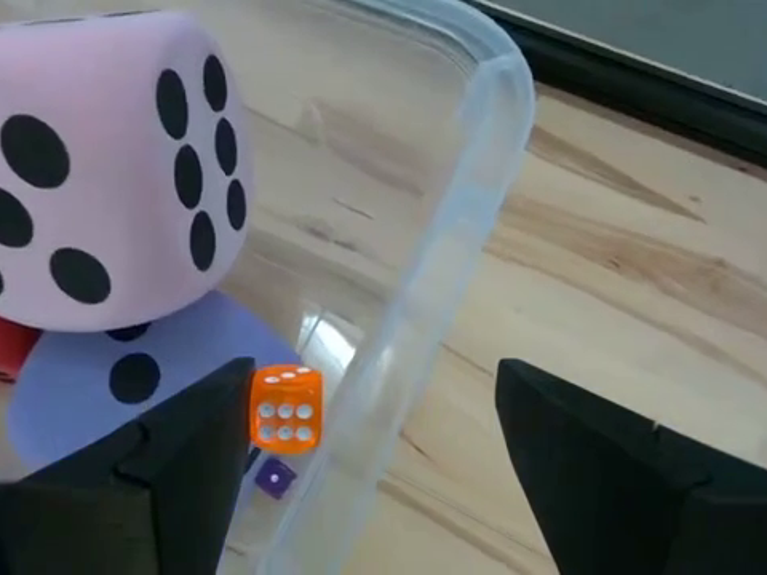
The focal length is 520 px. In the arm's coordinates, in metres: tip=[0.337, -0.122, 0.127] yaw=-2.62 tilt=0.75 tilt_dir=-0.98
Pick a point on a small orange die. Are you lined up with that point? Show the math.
Small orange die: at (286, 404)
Going straight down, the gripper lands at: (371, 443)
Offset right in the image ≈ -0.017 m
Offset up in the image ≈ -0.008 m, ignoring height (the point only appears above the landing spot because of the viewpoint)
Image right, in the arm's axes = (cos(yaw), sin(yaw)) = (cos(-2.62), sin(-2.62)) = (-0.867, -0.498)
Image up, in the arm's axes = (-sin(yaw), cos(yaw)) = (0.498, -0.867)
Move = offset right × image right + offset up × image up = -0.017 × (-0.867, -0.498) + (-0.008) × (0.498, -0.867) = (0.011, 0.015) m
Goal = tip + move = (0.337, -0.122) + (0.011, 0.015) = (0.348, -0.107) m
Length of the move = √(0.011² + 0.015²) = 0.019 m
Lined up (within 0.02 m)? 0.019 < 0.02, so yes
